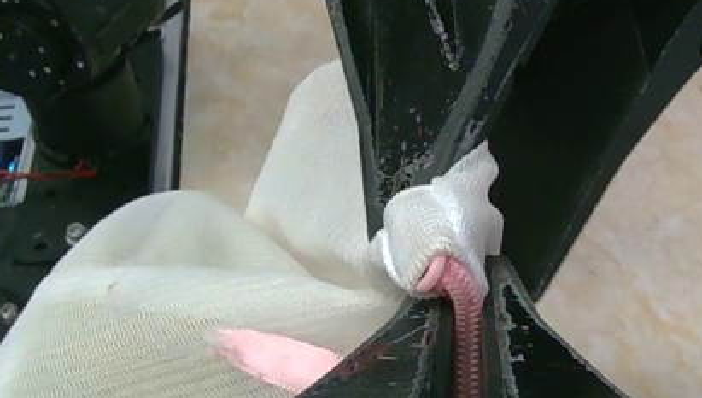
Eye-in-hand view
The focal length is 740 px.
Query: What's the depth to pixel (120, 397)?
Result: Approximately 17.0 cm.
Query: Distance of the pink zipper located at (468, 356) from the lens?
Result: Approximately 10.9 cm.
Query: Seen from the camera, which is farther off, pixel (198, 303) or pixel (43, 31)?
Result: Pixel (43, 31).
